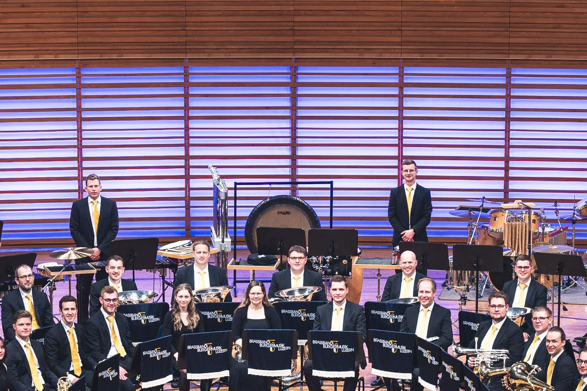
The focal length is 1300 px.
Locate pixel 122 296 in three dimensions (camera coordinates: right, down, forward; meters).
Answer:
(-1.68, 0.98, 12.72)

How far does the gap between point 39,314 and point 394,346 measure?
3485 millimetres

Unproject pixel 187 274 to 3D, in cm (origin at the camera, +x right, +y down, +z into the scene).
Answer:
(-108, 81, 1326)

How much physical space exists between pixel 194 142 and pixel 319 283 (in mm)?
6153

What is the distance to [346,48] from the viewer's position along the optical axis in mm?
18558

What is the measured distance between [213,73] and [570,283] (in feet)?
19.7

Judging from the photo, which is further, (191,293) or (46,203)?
(46,203)

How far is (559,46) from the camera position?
1837 centimetres

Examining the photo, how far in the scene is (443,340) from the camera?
1198 cm

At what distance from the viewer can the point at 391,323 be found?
41.1ft

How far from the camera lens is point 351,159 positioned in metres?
18.9

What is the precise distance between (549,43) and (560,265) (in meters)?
5.42

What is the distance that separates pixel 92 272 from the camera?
46.9 feet

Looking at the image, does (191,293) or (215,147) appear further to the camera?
(215,147)

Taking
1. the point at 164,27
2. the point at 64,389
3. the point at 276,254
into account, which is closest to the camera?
the point at 64,389

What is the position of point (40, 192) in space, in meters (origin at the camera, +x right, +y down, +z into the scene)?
(-3.65, -0.04, 18.79)

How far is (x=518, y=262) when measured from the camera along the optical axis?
12.3m

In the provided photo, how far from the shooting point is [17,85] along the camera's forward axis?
18537mm

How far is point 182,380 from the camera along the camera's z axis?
40.9 feet

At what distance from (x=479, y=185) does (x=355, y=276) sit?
447 centimetres

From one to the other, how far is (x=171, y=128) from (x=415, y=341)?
804cm

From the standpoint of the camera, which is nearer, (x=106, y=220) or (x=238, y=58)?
(x=106, y=220)

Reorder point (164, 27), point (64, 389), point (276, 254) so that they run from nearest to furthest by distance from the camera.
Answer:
point (64, 389), point (276, 254), point (164, 27)
